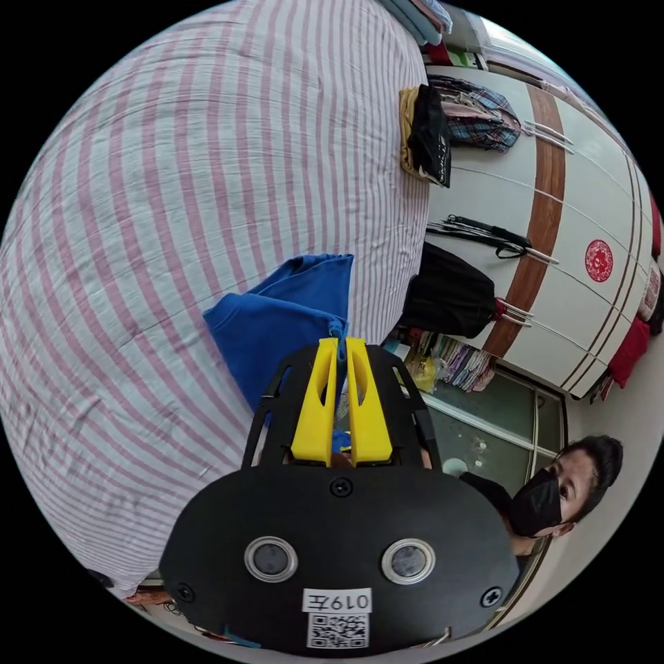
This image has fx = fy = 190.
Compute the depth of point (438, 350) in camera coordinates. Approximately 81.9 inches.
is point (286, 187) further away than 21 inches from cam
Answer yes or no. No.
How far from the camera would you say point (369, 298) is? Approximately 24.7 inches.
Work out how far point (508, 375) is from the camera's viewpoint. Approximately 83.1 inches.
